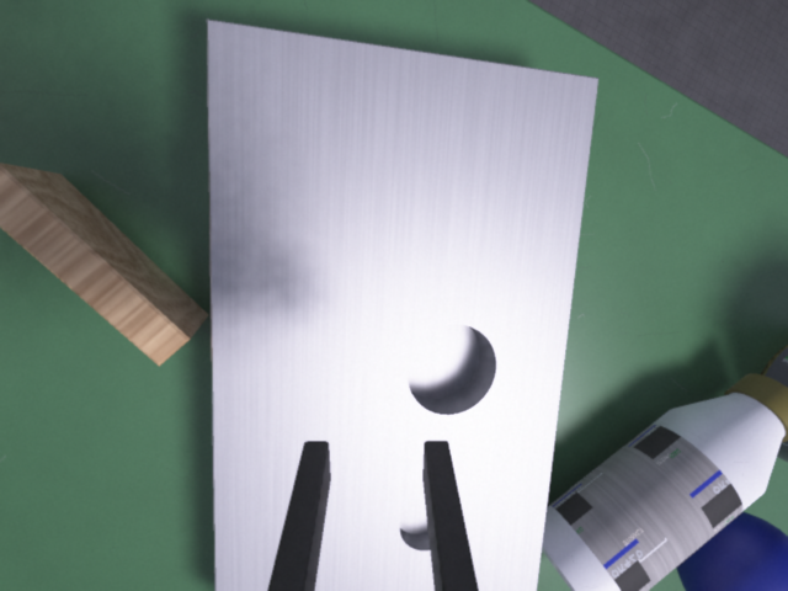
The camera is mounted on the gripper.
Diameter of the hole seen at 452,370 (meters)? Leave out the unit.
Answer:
0.035
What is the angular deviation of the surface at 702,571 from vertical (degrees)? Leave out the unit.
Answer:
2
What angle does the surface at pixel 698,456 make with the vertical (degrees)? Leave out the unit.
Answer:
35
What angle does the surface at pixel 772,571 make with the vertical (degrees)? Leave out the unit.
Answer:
41
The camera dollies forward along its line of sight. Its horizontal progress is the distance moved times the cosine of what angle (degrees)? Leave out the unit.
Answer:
73
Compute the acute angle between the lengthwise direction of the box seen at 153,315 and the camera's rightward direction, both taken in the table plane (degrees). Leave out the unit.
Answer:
50
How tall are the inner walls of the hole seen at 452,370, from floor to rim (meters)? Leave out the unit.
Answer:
0.015
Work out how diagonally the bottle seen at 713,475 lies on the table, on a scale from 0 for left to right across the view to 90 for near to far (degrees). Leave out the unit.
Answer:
33
